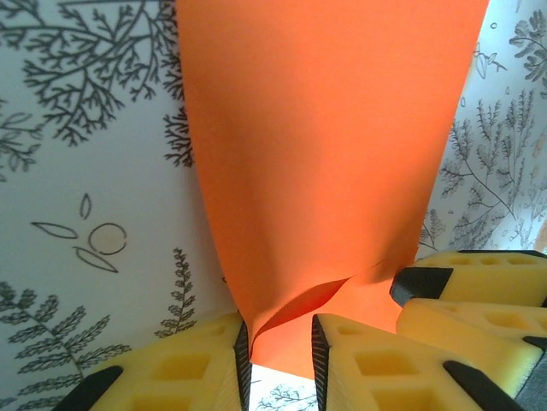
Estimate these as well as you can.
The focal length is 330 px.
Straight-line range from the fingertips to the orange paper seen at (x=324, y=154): 5.1 centimetres.
